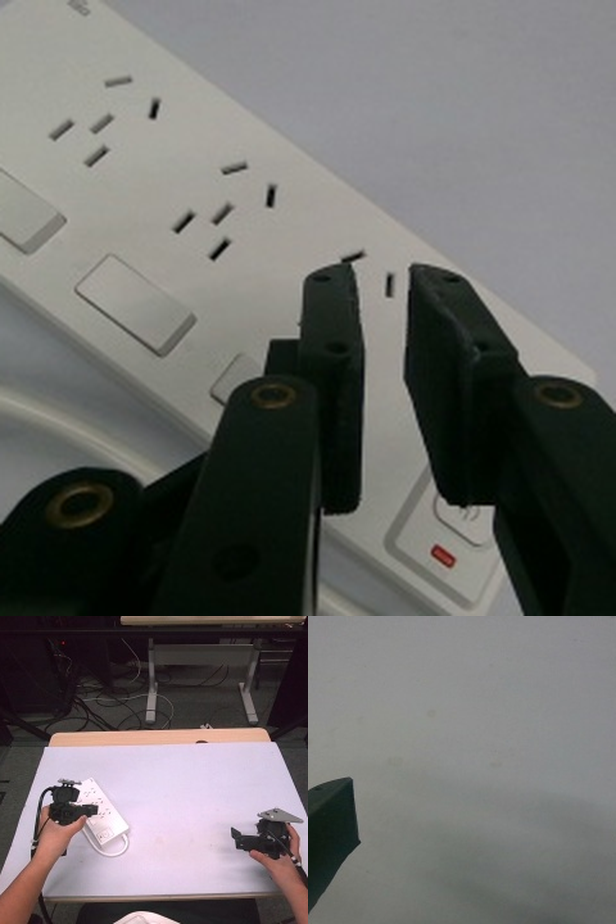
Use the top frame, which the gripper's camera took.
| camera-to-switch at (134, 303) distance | 14.5 cm |
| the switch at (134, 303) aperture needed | 1.3 cm |
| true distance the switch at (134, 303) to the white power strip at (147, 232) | 2.2 cm |
